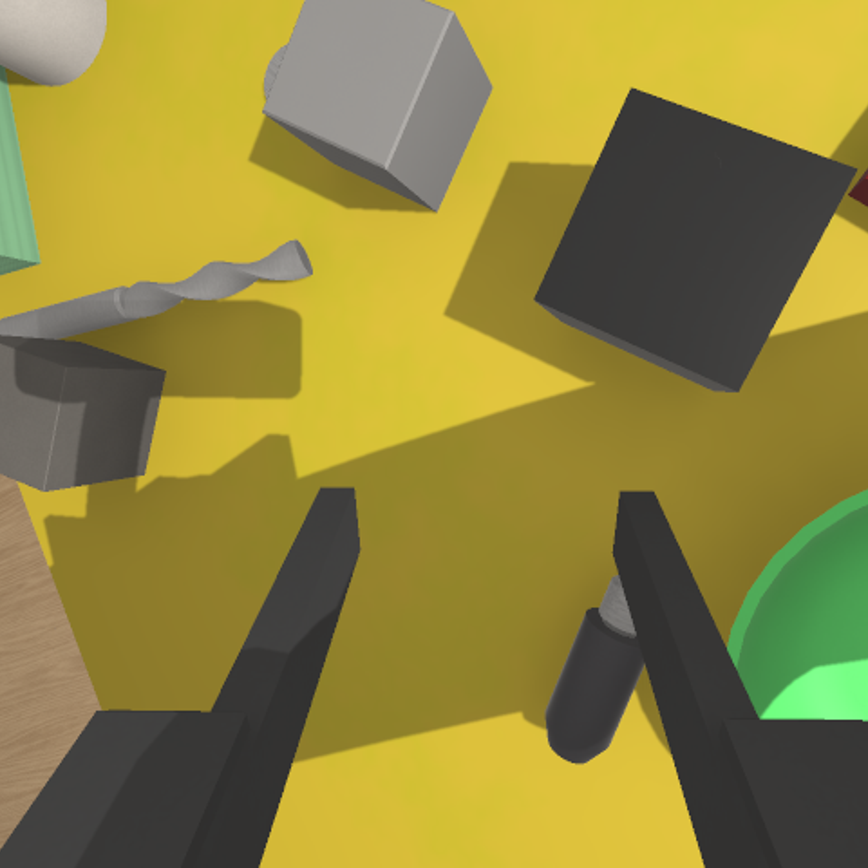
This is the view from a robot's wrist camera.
Side offset from my fingertips to the plug? (Unit: centimetres) Roughly is fine. Number only. Use signs: + is left. -> -3
Side offset from my fingertips to the cube at (689, 239)? (Unit: centimetres) Roughly is fine. Number only. Positive means left. -> -4
Side offset from my fingertips to the drill bit? (Unit: centimetres) Roughly is fine. Number only. Use signs: + is left. -> 11
Side offset from my fingertips to the cube at (55, 411)? (Unit: centimetres) Roughly is fine. Number only. Use signs: + is left. -> 13
